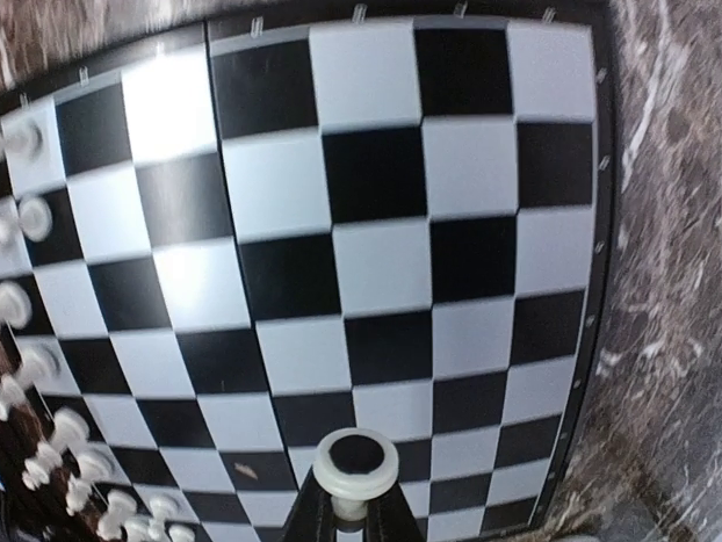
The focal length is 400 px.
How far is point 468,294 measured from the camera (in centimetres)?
13.7

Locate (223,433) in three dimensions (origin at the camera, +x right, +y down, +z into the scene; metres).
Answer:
(-0.059, 0.071, 0.156)

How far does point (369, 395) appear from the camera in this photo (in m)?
0.151

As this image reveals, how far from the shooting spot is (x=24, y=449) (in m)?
0.187

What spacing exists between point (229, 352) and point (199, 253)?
0.039 m

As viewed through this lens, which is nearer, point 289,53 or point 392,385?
point 289,53

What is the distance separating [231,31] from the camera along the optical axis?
10.4 centimetres

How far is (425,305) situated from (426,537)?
15.2 cm

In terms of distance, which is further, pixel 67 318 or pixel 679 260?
pixel 679 260

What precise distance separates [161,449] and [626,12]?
0.932ft

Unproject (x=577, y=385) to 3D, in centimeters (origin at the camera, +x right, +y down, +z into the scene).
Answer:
(9.8, 5.1, 15.6)

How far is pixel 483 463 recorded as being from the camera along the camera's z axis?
16.9cm

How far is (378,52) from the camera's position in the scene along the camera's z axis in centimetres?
10.9

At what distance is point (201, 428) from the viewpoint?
15.5 centimetres

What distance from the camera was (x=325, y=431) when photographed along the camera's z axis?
157mm

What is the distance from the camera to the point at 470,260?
5.24 inches

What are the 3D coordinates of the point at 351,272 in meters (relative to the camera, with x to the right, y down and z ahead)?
(-0.003, 0.000, 0.133)

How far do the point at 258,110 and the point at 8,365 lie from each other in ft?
0.675

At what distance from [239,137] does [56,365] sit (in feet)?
0.445

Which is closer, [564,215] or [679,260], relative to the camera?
[564,215]

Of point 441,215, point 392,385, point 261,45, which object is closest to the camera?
point 261,45

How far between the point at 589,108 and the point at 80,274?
0.198m

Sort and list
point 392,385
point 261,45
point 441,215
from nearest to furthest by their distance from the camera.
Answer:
point 261,45 < point 441,215 < point 392,385
